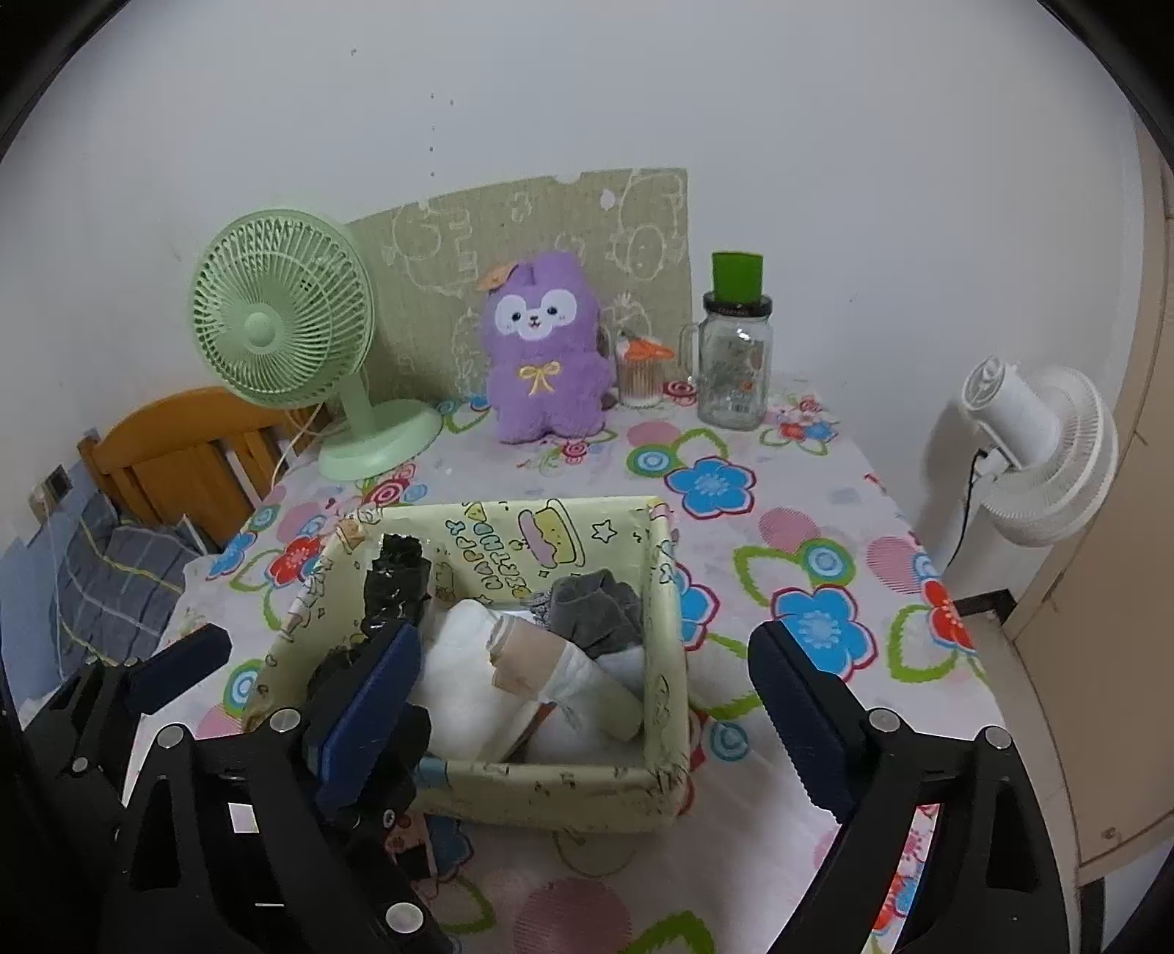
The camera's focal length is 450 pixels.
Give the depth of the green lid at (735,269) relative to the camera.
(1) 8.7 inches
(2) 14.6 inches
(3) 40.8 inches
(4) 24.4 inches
2
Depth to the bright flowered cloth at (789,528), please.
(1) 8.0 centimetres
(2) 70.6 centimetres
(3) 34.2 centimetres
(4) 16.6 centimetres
3
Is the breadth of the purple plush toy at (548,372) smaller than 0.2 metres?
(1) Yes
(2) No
1
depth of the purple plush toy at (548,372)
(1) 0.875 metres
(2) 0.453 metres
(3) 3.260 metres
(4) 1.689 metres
2
